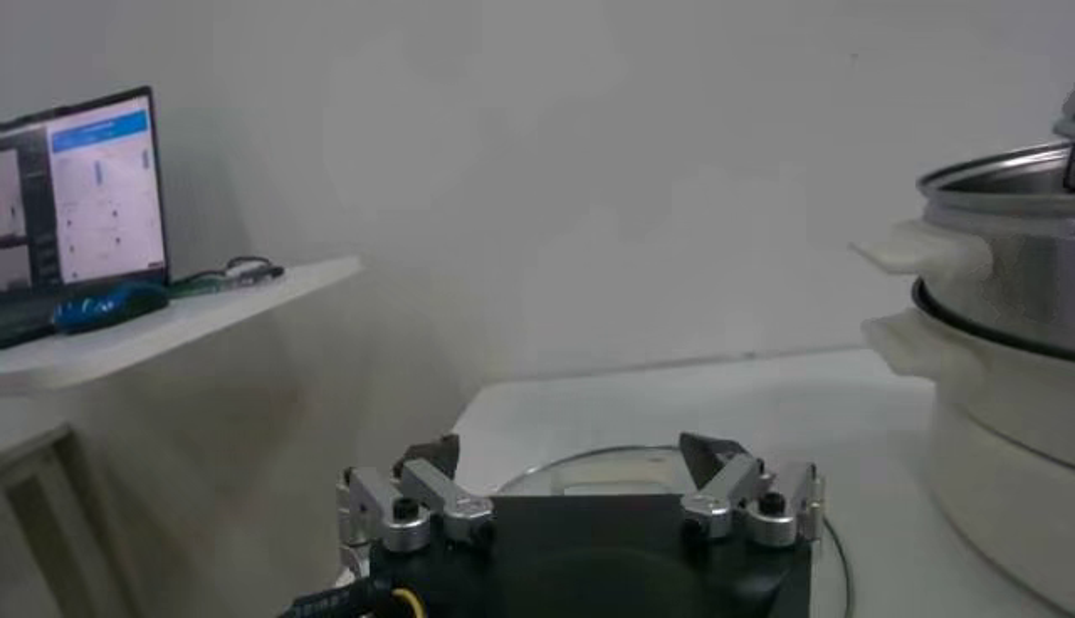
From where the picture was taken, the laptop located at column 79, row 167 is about 72 centimeters away.
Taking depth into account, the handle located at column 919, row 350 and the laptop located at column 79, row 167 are 95 centimeters apart.
